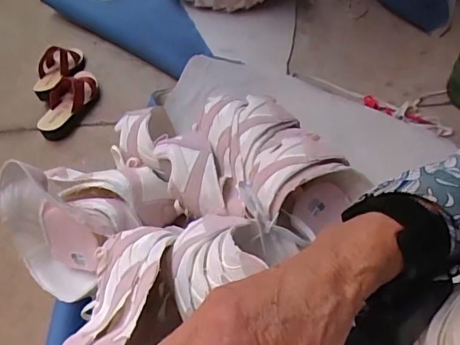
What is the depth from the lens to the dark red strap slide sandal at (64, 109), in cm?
116.2
